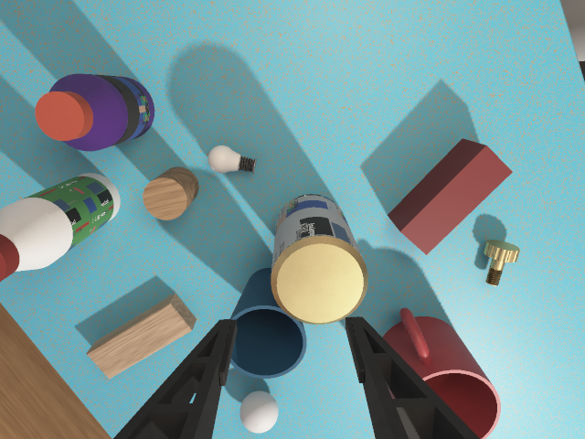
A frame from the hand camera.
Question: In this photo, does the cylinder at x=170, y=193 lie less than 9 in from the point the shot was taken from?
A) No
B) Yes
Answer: A

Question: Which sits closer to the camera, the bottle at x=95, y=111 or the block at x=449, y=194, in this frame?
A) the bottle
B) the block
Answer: A

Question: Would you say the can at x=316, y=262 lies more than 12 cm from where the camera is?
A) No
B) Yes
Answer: B

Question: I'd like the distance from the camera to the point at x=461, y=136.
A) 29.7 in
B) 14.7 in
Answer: B

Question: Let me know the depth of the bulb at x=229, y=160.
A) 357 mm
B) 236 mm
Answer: A

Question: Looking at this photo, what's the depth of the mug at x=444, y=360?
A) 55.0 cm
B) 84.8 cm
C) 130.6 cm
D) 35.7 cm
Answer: D

